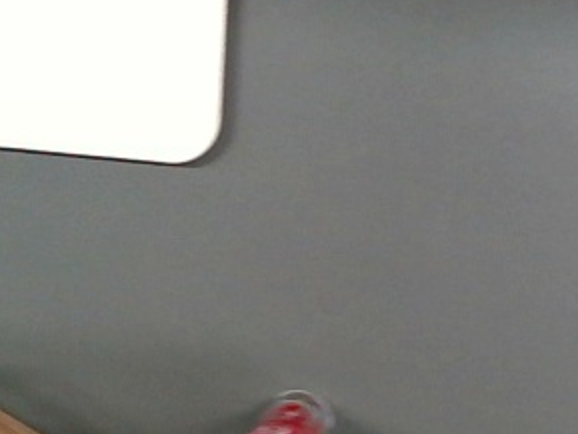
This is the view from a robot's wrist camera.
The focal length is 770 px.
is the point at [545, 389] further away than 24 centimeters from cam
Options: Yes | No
Yes

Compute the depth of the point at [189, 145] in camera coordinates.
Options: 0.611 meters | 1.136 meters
0.611 meters

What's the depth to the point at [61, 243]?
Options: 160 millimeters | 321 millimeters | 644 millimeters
644 millimeters

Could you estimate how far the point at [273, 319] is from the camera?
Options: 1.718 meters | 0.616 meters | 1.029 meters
0.616 meters

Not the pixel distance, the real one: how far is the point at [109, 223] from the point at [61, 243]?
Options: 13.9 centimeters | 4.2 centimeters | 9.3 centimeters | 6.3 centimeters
4.2 centimeters

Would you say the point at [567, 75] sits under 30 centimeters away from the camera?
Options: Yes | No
No

